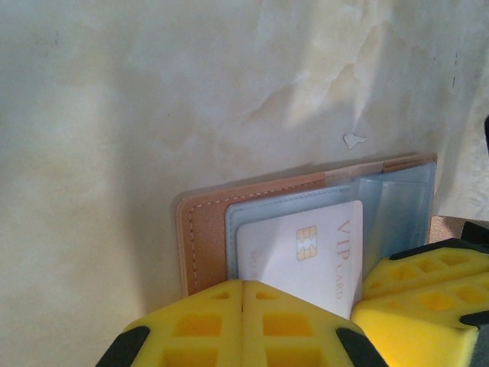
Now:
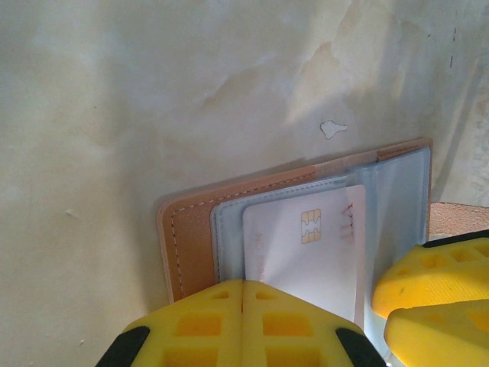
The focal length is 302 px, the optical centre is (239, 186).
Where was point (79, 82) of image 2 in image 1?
[158, 93]
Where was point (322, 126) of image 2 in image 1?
[344, 137]
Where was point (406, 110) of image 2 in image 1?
[415, 125]
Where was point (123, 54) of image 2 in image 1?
[192, 71]
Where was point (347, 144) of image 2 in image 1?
[365, 155]
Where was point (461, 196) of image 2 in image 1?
[463, 207]
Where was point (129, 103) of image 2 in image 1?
[194, 112]
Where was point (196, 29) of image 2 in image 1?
[248, 51]
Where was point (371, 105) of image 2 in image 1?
[386, 120]
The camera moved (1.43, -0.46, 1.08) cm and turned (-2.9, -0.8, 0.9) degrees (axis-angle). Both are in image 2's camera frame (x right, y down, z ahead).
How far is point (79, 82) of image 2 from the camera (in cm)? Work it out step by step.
Same point in image 1: (158, 93)
Lens distortion: small
Corrected for the turn = (158, 93) rotated by (2.9, 0.8, -0.9) degrees = (160, 78)
Disparity in x = 160 - 79 = 81 px
Pixels from centre = 160 - 239 = -79 px
Depth = (focal length * move right - pixels from centre * move ahead) / disparity = (302 * 1.43 - (-79) * 1.08) / 81 = (431.86 - (-85.32)) / 81 = 517.18 / 81 = 6.4 cm
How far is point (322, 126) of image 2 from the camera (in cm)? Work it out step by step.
Same point in image 1: (344, 137)
Lens distortion: small
Corrected for the turn = (344, 137) rotated by (2.9, 0.8, -0.9) degrees = (349, 119)
Disparity in x = 349 - 322 = 27 px
Pixels from centre = 349 - 239 = 110 px
Depth = (focal length * move right - pixels from centre * move ahead) / disparity = (302 * 1.43 - 110 * 1.08) / 27 = (431.86 - 118.8) / 27 = 313.06 / 27 = 11.6 cm
